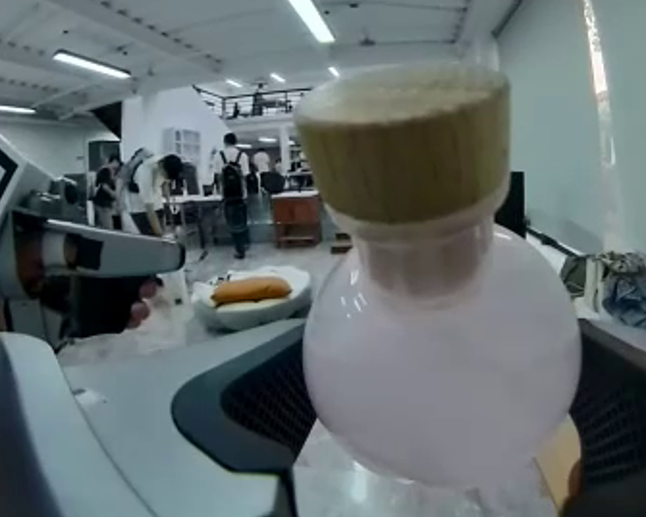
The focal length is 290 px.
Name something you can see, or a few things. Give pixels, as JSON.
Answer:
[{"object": "cork lid", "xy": [403, 143]}, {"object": "container", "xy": [442, 321]}]

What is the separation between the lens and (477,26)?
214.0cm

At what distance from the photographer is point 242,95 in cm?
642.3

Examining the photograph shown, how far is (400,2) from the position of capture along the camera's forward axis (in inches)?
87.93

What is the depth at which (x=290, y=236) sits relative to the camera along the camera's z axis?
4475 millimetres

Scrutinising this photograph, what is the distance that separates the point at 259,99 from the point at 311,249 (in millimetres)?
4098

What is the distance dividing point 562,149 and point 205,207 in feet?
15.225

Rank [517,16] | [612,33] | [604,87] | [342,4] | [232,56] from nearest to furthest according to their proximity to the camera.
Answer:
[612,33] → [604,87] → [517,16] → [342,4] → [232,56]

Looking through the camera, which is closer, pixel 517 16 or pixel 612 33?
pixel 612 33

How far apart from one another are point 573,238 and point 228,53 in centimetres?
480.5

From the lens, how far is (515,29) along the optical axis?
5.250 feet

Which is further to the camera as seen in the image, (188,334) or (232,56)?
(232,56)

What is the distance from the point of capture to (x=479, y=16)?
6.400 ft

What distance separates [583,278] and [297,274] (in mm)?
2123

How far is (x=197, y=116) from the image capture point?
6.665 metres

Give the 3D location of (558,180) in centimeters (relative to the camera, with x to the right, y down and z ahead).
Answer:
(155.2, -47.0, 147.0)

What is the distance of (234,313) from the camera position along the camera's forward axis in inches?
83.66

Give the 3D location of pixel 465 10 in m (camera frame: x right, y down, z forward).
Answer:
(1.347, -2.697, 2.163)
